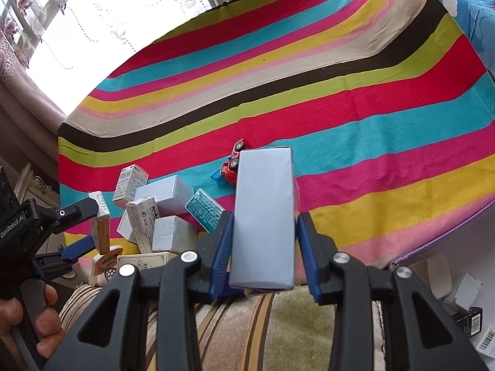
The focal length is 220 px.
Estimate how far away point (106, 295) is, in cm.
4.6
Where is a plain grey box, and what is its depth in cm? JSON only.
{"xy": [263, 188], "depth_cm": 12.1}
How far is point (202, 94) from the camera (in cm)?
44.1
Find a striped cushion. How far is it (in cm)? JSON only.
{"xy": [263, 326], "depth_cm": 12.7}
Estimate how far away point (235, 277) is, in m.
0.098
